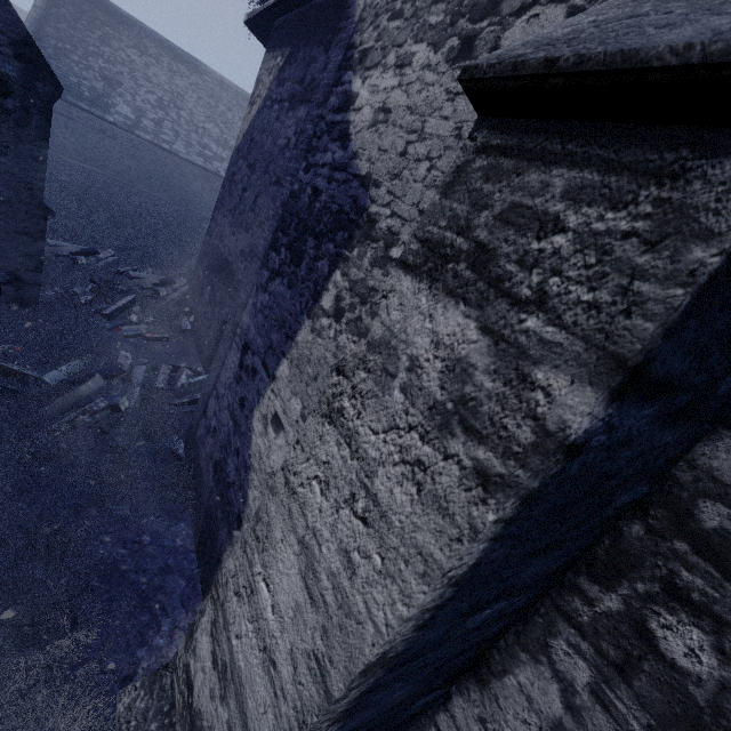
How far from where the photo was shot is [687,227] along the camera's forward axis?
54 centimetres

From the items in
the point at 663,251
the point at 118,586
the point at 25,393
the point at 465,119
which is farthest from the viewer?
the point at 25,393

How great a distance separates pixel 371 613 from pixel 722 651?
1.11m

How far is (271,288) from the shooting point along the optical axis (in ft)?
13.8

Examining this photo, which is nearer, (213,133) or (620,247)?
(620,247)

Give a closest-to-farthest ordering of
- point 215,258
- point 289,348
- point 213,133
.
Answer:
1. point 289,348
2. point 215,258
3. point 213,133

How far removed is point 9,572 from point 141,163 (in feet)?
88.7

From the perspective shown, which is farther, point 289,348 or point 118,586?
point 118,586

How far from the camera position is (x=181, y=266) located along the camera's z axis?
12.8m

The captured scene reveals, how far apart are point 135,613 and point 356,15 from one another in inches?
256

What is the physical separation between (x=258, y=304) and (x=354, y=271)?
6.22 ft

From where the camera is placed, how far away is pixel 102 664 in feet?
10.8

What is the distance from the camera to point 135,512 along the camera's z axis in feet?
14.8

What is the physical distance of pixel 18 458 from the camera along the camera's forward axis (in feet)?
13.7

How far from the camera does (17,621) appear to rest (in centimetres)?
301

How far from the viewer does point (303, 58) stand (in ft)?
21.4

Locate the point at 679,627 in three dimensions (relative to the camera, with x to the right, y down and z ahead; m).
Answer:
(1.00, 0.83, 1.16)

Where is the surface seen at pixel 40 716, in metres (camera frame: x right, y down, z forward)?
(-2.41, 2.61, 2.71)

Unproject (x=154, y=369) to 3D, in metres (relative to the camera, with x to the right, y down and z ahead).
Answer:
(-4.09, 0.08, 7.10)

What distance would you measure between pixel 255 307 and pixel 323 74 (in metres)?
2.73

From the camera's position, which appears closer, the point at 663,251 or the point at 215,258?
the point at 663,251

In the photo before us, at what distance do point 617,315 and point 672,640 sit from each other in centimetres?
126

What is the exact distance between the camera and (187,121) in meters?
24.9
